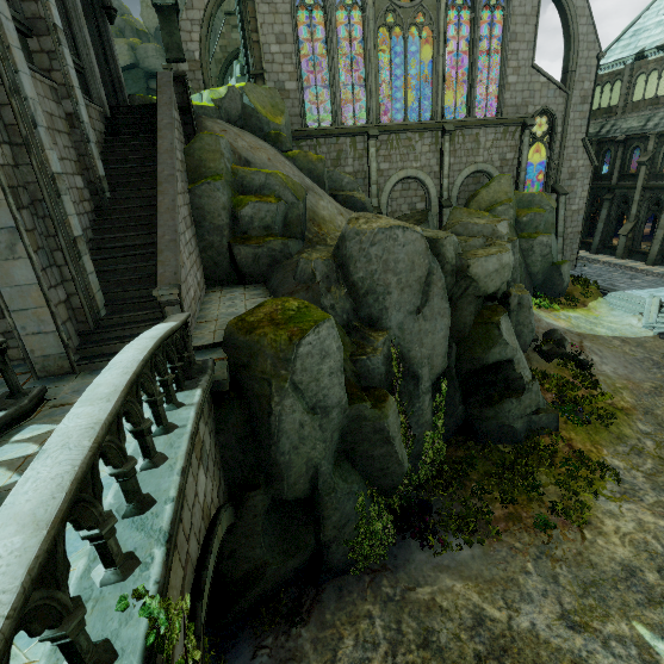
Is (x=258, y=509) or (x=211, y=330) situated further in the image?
(x=211, y=330)

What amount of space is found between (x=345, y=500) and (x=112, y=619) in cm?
701

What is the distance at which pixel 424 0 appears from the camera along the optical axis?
2187cm

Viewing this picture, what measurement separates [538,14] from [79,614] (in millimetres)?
32485

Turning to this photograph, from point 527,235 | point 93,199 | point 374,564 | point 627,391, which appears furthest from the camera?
point 527,235

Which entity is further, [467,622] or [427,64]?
[427,64]

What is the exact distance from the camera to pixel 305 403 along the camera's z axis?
26.8 ft

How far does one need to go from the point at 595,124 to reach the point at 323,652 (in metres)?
41.7

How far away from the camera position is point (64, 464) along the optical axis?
2504mm

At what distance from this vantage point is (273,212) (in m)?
14.1

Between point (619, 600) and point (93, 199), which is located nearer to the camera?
point (619, 600)

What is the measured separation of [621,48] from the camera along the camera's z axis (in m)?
30.8

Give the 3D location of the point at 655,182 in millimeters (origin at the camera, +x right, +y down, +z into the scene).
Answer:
(23689, -10883, 27924)

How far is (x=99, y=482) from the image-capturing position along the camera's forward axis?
2979 millimetres

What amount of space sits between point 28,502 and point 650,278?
34511 mm

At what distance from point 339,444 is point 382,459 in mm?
1320

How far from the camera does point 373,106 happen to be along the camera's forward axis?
23.0m

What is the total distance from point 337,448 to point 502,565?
5.48 metres

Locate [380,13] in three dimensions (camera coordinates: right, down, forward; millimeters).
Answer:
(2731, -17660, 21560)

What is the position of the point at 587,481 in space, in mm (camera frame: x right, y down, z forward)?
(7827, 4582, 11510)

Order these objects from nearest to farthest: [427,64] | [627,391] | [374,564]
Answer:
[374,564] → [627,391] → [427,64]

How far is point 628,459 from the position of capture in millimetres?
12962

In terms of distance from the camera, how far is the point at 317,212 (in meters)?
16.4
